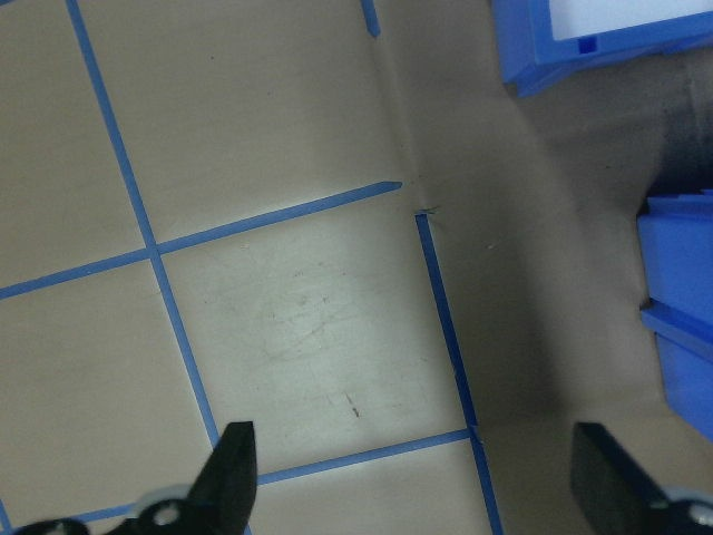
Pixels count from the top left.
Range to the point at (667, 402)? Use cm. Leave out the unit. 45.8
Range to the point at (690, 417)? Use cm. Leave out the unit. 42.4
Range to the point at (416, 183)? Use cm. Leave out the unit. 44.2
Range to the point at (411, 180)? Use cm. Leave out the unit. 44.1
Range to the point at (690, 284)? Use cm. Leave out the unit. 37.3
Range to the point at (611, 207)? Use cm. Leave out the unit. 43.5
